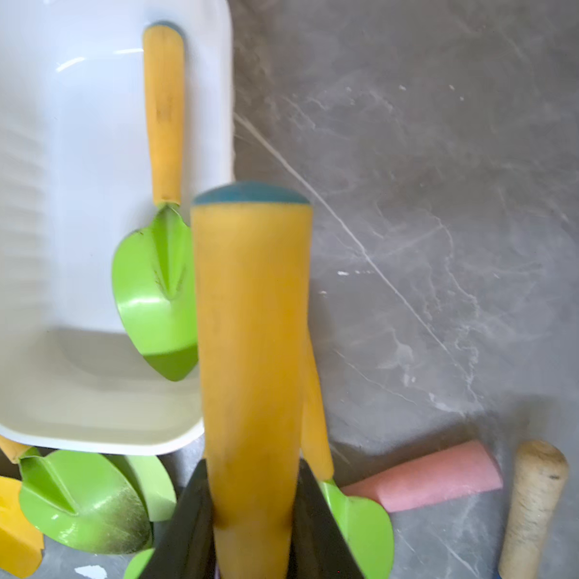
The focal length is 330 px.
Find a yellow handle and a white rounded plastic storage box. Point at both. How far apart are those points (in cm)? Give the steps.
Yellow handle: at (164, 47), depth ≈ 19.7 cm
White rounded plastic storage box: at (38, 65), depth ≈ 21.8 cm
Offset across the image ≈ 9.0 cm
Depth offset = 21.8 - 19.7 = 2.1 cm
Total distance = √(offset across the image² + depth offset²) = √(9.0² + 2.1²) = 9.2 cm
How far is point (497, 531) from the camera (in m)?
0.22
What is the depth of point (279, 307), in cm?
6.4
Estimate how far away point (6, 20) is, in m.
0.19
